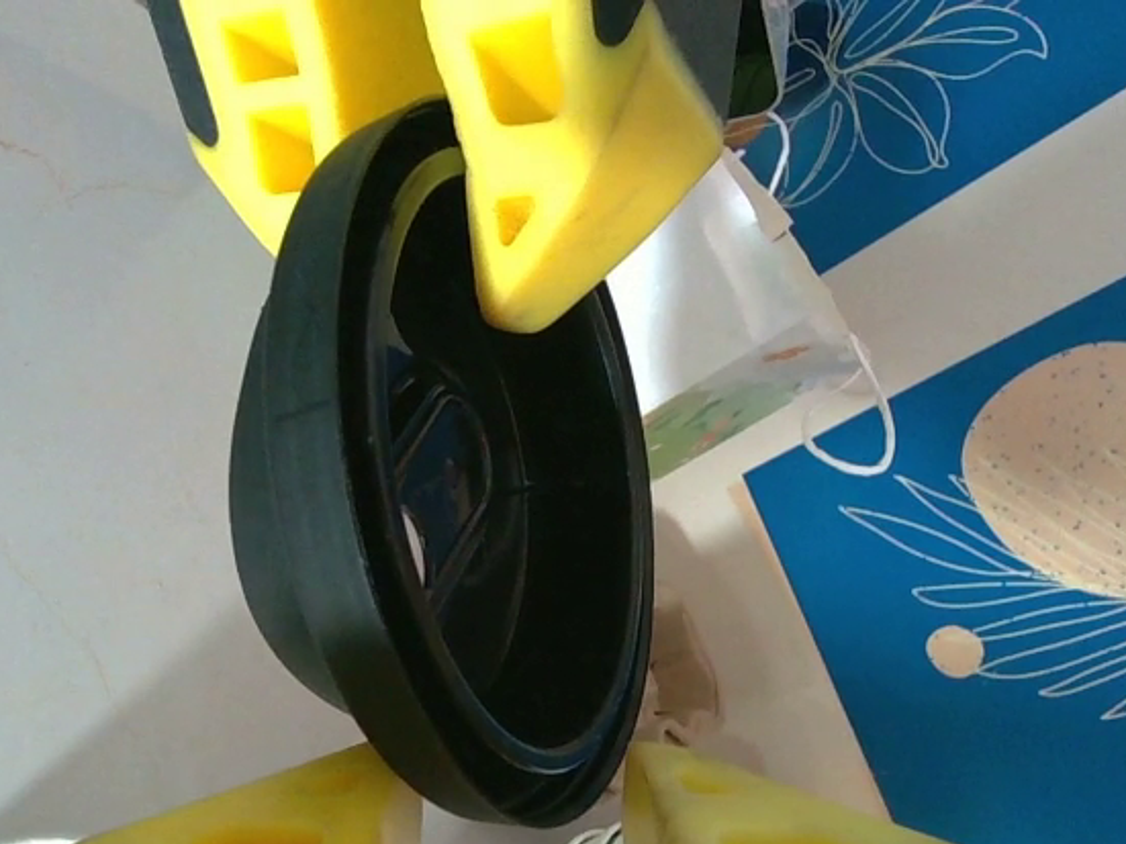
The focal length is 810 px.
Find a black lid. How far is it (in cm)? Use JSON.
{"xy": [407, 434], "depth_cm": 11.1}
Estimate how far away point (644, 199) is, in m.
0.098
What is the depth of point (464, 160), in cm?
9.7
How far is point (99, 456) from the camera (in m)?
0.351
